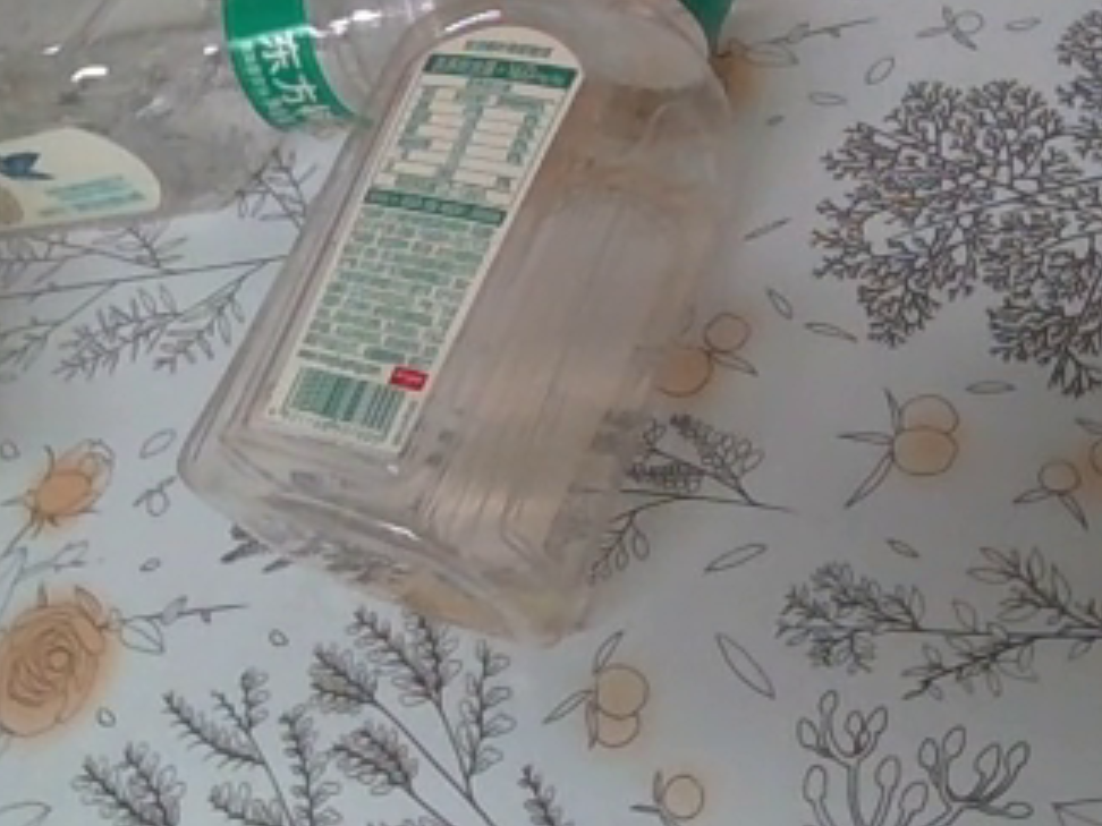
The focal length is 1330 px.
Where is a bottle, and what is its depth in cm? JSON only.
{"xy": [426, 413], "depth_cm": 19.4}
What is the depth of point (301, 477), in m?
0.20
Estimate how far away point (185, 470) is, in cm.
20.6
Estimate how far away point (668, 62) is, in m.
0.23
